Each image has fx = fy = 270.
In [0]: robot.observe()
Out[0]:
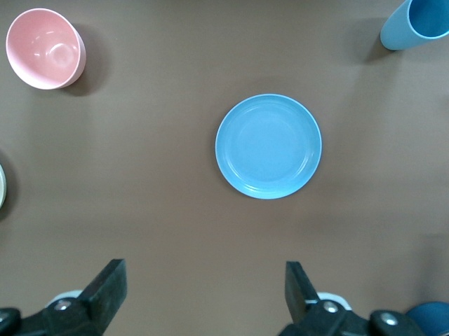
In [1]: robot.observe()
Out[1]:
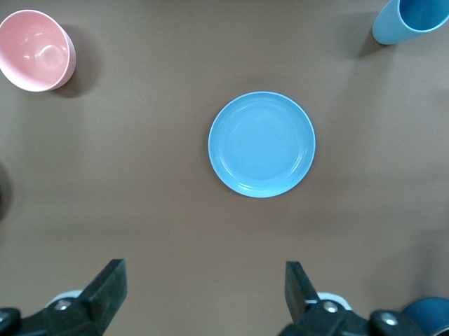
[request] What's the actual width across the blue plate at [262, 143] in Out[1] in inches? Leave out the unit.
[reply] 8.0
